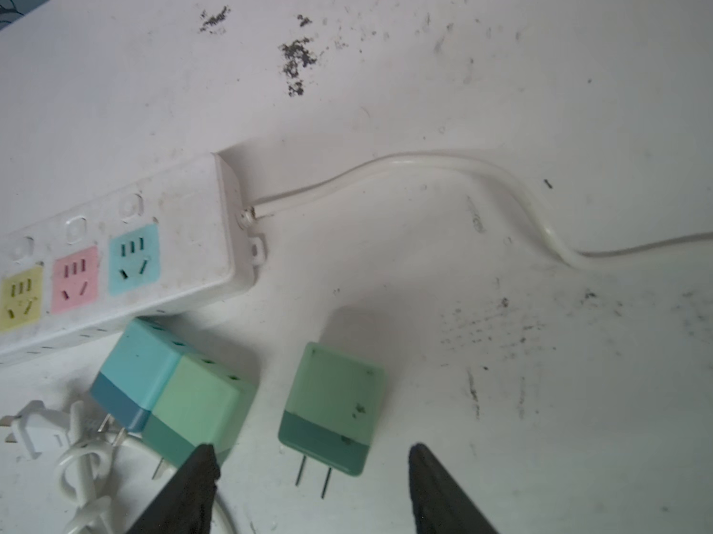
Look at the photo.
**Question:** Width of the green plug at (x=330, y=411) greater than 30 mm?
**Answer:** yes

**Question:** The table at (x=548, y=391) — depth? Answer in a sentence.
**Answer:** Along the camera's viewing axis, the table at (x=548, y=391) is 14.7 cm out.

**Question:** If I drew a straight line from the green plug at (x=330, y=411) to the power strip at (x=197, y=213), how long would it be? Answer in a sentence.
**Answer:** The power strip at (x=197, y=213) lies at a distance from the green plug at (x=330, y=411) of about 12.2 cm.

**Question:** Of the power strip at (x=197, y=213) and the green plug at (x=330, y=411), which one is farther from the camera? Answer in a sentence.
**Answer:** Out of the green plug at (x=330, y=411) and the power strip at (x=197, y=213), the one further from the camera is the power strip.

